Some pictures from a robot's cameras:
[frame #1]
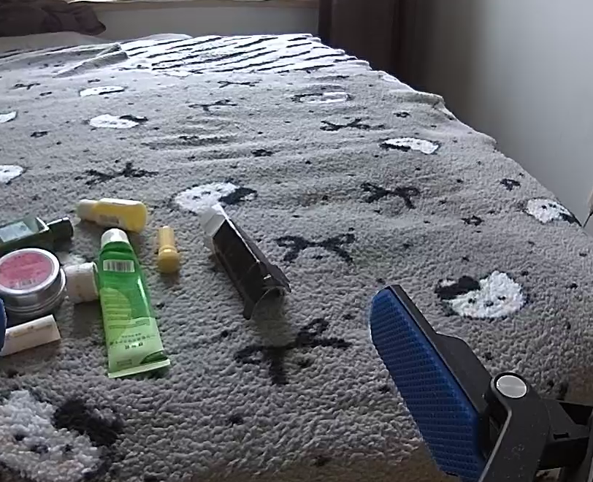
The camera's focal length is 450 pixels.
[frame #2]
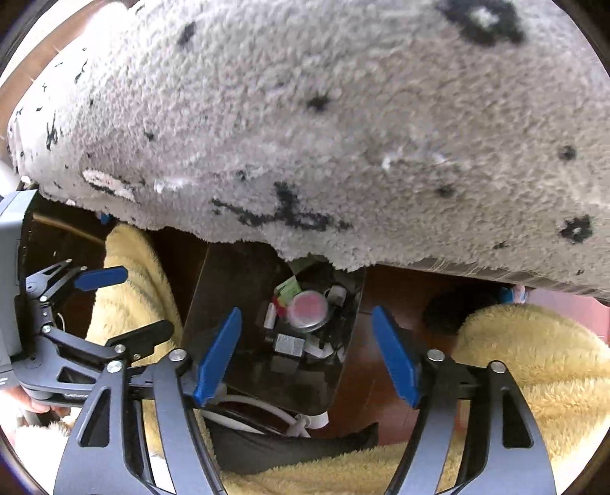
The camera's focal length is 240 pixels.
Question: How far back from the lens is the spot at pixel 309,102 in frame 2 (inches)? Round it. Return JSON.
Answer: {"result_in": 3}

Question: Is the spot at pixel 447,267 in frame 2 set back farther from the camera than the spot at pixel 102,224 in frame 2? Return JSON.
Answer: {"result": false}

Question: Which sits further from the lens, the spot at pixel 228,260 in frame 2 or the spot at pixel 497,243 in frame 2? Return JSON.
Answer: {"result": "spot at pixel 228,260 in frame 2"}

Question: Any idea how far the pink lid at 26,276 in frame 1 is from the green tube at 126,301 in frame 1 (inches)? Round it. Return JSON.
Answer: {"result_in": 4}

